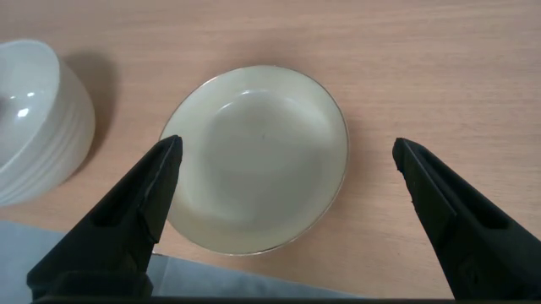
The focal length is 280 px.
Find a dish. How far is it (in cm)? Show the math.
Position in the image: (257, 160)
Edge pixels: (247, 67), (265, 252)
Apparent span = sqrt((265 - 247)^2 + (252 - 67)^2) = 186 px
Actual span: about 13.0 cm
Depth = focal length * actual span / apparent span = 280 * 13.0 / 186 = 19.6 cm
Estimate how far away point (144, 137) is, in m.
0.22
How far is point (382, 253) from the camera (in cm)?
15.3
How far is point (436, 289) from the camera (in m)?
0.14
